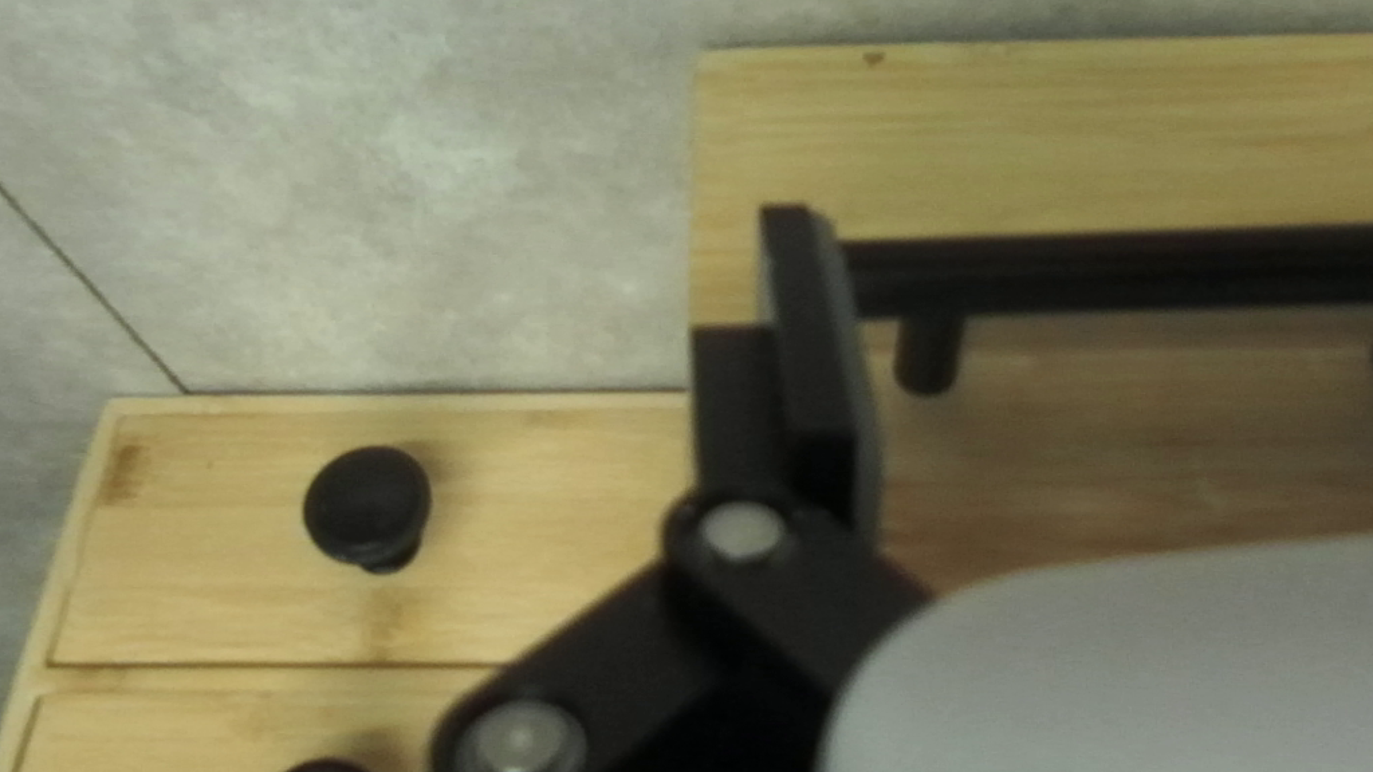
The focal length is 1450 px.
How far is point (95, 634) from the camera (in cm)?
36.5
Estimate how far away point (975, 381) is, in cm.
24.8
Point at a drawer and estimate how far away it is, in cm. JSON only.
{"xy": [205, 585], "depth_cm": 37.4}
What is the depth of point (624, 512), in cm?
38.2
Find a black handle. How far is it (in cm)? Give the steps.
Pixel: (366, 504)
Opposite edges: (348, 561), (386, 447)
Span in pixels = √((386 - 348)² + (561 - 447)²) = 120 px
Physical span ≈ 3.0 cm
Distance = focal length × physical span / span in pixels = 1450 × 3.0 / 120 = 36.2 cm
